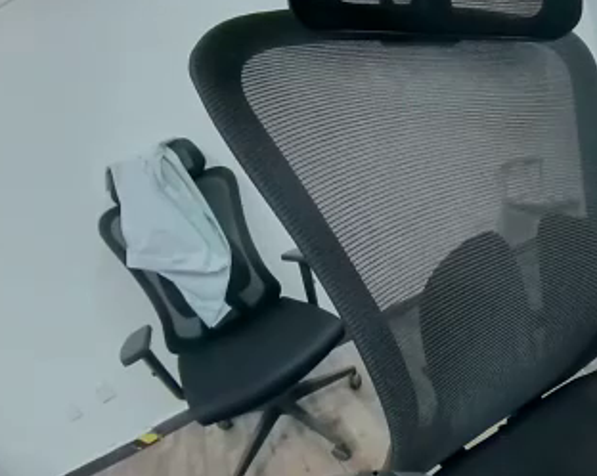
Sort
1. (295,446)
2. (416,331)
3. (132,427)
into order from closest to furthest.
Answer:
(416,331) → (295,446) → (132,427)

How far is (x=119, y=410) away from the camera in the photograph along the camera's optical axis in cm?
117.7

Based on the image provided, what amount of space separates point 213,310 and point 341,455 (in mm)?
685

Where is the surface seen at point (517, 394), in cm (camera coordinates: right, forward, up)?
(26.8, 25.3, -18.1)

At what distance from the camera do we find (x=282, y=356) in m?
0.765

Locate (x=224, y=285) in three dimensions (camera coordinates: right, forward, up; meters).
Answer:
(-0.268, 1.062, -0.164)

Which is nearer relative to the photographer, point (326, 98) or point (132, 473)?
point (326, 98)

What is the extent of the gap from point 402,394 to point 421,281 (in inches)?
4.28

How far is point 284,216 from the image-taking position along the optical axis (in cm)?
24.6

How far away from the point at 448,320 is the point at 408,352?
54mm

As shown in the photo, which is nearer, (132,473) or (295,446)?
(295,446)

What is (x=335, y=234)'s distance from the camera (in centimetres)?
24.7

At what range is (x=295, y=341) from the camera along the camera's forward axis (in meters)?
0.815

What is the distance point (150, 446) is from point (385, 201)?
1631mm

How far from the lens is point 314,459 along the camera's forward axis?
2.647 ft

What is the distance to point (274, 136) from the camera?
0.837ft

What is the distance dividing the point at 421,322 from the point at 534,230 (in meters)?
0.176

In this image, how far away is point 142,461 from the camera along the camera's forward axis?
3.600ft

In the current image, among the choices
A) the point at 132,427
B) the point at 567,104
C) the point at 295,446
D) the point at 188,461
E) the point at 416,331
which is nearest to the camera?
the point at 416,331

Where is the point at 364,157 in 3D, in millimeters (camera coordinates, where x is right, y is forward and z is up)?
(55, 259, 72)

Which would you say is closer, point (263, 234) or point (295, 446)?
point (295, 446)

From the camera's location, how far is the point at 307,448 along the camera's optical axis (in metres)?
0.866

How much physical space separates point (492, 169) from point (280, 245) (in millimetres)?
984
